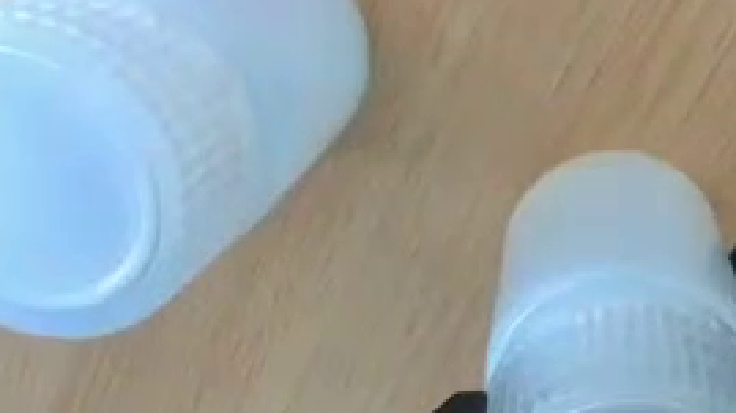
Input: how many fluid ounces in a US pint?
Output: 16 fluid ounces
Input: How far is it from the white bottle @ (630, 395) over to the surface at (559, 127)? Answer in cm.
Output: 6.3 centimeters.
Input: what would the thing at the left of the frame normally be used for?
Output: holding liquids or small contents
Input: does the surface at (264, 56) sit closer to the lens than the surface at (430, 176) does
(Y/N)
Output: Y.
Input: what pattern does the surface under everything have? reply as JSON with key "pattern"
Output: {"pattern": "wood grain"}
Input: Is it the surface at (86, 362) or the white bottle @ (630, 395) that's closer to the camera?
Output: The white bottle @ (630, 395).
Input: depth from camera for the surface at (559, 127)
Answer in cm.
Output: 13.7 centimeters.
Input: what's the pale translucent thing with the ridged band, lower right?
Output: a plastic bottle with a screw cap
